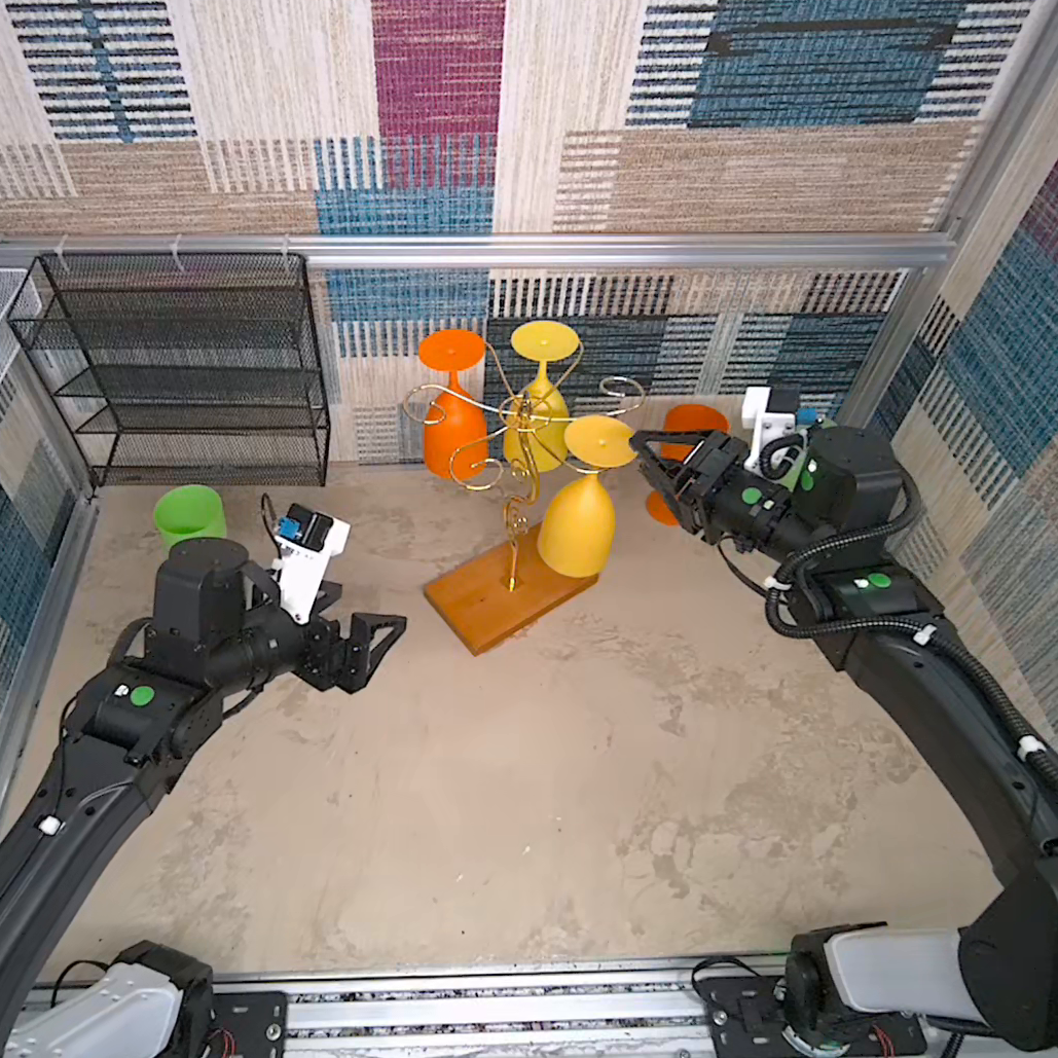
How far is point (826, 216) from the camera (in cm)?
98.0
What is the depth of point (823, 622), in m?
0.586
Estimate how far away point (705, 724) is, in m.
0.966
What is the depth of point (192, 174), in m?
0.901
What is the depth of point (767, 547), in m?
0.664
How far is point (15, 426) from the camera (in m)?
1.082
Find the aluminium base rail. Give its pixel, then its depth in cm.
(594, 1056), 73.9 cm
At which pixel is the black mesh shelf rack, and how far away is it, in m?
(171, 369), 1.130 m
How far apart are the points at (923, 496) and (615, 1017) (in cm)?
78.7
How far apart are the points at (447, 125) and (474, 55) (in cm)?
7.8
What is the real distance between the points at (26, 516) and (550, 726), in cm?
77.8
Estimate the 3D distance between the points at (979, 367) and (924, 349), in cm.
11.9
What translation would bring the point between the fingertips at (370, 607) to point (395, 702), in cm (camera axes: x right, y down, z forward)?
1.3, 14.0, 24.2
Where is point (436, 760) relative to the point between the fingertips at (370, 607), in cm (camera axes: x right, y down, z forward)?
6.4, 20.0, 19.9
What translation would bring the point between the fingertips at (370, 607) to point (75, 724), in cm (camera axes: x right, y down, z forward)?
-17.4, 5.7, -23.1
